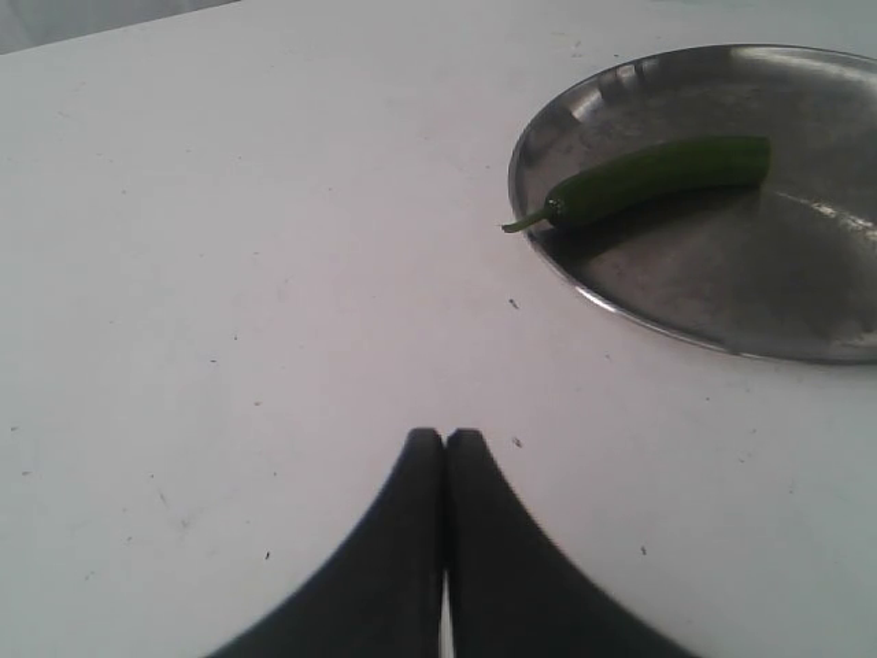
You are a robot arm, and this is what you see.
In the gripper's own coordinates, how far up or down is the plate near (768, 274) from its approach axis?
Down: 2.9 centimetres
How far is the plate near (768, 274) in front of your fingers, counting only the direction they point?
20.0 centimetres
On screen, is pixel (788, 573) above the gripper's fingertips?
No
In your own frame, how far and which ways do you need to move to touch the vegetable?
Right: 10.9 centimetres, up: 1.3 centimetres and forward: 23.9 centimetres
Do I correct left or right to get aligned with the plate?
Right
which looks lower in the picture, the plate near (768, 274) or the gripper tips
The gripper tips
